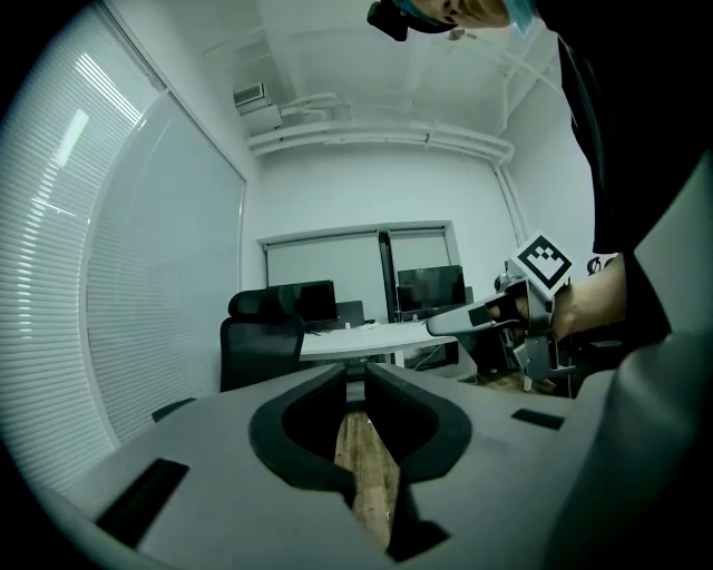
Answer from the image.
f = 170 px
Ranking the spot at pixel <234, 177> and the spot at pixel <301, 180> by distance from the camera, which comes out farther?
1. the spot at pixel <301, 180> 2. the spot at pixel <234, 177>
1
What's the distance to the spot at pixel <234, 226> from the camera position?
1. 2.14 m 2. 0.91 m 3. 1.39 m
3
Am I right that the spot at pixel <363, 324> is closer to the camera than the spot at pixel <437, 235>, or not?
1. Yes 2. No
1
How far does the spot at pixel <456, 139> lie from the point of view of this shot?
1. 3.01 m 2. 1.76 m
2
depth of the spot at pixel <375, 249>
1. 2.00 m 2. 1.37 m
1
